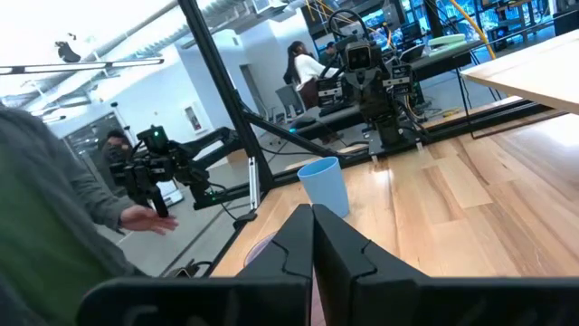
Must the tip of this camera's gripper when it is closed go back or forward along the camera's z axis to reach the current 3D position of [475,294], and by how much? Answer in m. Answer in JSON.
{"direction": "back", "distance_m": 0.073}

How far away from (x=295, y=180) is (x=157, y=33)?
16.861 ft

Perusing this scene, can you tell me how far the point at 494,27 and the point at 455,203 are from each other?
19.293ft

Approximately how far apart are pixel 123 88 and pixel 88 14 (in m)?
1.224

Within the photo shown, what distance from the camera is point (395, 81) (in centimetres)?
56.7

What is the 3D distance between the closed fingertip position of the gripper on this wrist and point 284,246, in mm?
40

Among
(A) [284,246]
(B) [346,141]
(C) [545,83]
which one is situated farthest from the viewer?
(B) [346,141]

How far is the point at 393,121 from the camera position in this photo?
719 mm

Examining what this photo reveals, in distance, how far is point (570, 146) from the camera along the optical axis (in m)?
0.465

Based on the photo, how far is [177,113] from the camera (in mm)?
5167

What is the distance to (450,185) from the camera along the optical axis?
1.642 ft

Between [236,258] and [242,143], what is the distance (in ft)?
1.175

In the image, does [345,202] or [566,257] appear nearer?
[566,257]

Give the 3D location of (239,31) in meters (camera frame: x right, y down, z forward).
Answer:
(-0.817, -2.255, 4.936)

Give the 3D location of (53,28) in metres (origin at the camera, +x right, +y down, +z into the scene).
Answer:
(-3.132, -1.825, 3.890)

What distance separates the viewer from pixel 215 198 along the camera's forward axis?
3.022 ft

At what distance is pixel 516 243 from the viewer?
33.2cm

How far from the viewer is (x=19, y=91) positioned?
4235 millimetres

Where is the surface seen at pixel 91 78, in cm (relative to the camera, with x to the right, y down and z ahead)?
(-322.7, -142.4, 478.7)

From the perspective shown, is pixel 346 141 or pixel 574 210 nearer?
pixel 574 210

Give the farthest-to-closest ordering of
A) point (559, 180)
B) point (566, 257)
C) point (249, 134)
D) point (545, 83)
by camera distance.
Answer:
point (249, 134), point (559, 180), point (545, 83), point (566, 257)

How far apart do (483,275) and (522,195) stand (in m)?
0.168

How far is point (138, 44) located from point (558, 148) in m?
5.707

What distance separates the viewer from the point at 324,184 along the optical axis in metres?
0.510

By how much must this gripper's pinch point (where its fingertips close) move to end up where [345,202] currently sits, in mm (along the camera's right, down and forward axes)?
(96, 51, 433)

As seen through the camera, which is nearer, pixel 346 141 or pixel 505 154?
pixel 505 154

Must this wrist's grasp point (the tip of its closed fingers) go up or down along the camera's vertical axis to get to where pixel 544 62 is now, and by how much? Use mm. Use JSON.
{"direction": "up", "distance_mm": 162}
